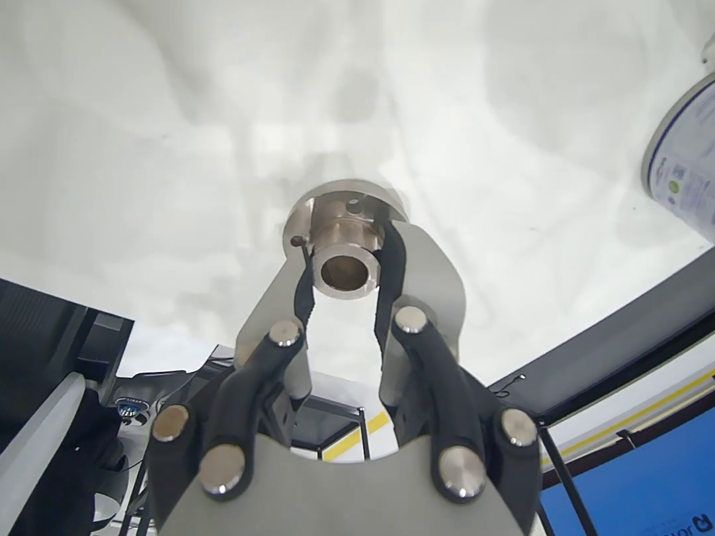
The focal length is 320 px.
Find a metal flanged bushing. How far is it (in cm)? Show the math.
Location: (331, 222)
Edges: (290, 213), (376, 251)
Span in pixels = √((376 - 290)² + (251 - 213)²) = 94 px
Physical span ≈ 3.8 cm
Depth = focal length · physical span / span in pixels = 320 · 3.8 / 94 = 12.9 cm
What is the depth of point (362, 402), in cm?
147.0
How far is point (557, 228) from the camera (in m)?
0.15
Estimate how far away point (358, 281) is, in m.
0.13
